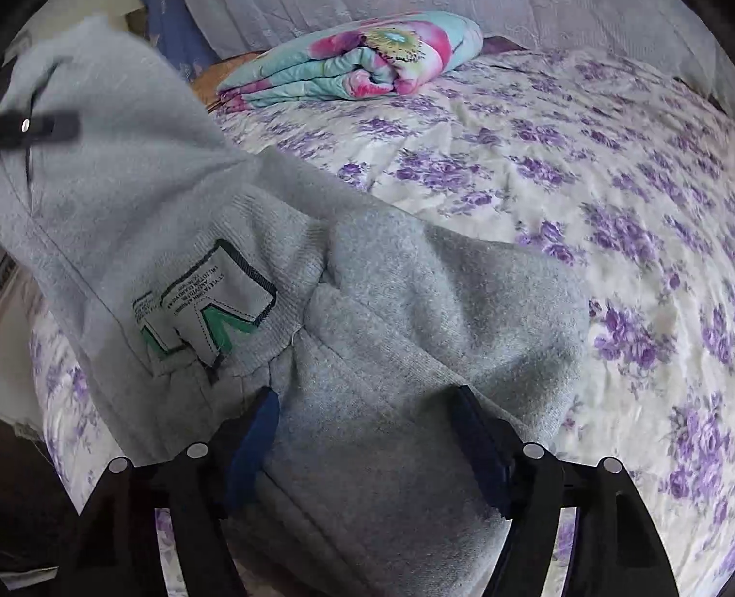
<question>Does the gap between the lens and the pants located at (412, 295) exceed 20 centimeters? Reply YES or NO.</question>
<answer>NO</answer>
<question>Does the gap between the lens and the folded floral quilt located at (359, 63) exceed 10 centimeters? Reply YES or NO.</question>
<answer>YES</answer>
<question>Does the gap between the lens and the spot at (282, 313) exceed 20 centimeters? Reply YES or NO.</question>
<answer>NO</answer>
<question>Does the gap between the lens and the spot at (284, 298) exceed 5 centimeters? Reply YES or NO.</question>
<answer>YES</answer>
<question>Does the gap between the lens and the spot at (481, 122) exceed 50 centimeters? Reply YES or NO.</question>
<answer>NO</answer>
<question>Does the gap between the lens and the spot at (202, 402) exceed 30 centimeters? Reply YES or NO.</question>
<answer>NO</answer>
